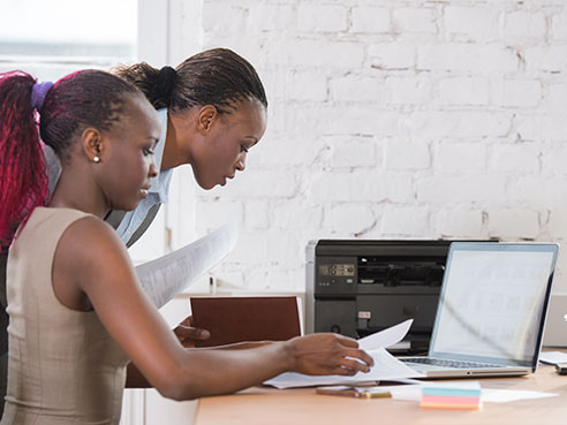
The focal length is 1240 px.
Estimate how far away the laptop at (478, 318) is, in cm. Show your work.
Edge pixels: (398, 358), (538, 357)
Physical size ~ 27.3 cm
Size in pixels = sqrt((538 - 398)**2 + (358 - 357)**2) = 140 px
Distance from the camera = focal length * physical size / size in pixels = 1240 * 27.3 / 140 = 241.8 cm
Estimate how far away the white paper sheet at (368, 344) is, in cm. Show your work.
Edge pixels: (263, 383), (413, 321)
Physical size ~ 28.8 cm
Size in pixels = sqrt((413 - 263)**2 + (383 - 321)**2) = 162 px
Distance from the camera = focal length * physical size / size in pixels = 1240 * 28.8 / 162 = 220.4 cm
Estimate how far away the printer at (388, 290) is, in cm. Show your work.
Edge pixels: (305, 294), (439, 294)
Physical size ~ 30.1 cm
Size in pixels = 439 - 305 = 134 px
Distance from the camera = focal length * physical size / size in pixels = 1240 * 30.1 / 134 = 278.5 cm
